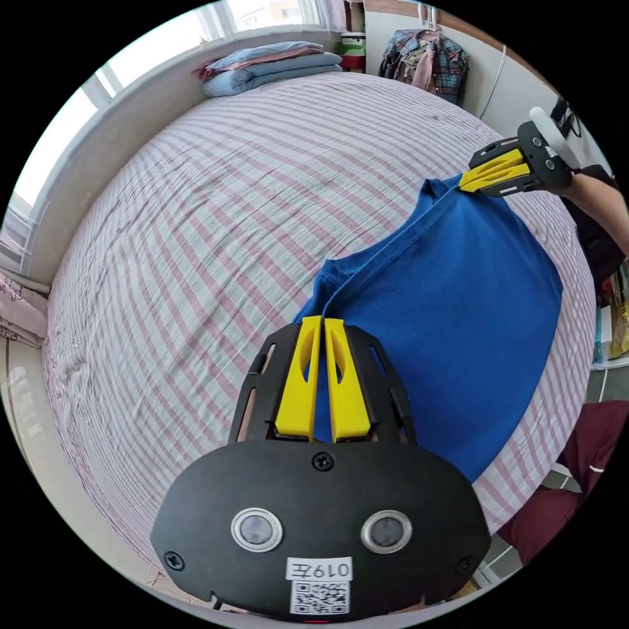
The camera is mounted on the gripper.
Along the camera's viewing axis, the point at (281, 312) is 21.1 cm out.
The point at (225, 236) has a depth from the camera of 23.1 cm.
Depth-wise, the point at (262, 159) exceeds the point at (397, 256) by 5.1 cm.
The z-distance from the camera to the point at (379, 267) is 19.8 cm.
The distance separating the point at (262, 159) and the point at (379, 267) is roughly 29.2 cm.
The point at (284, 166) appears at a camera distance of 24.4 cm.
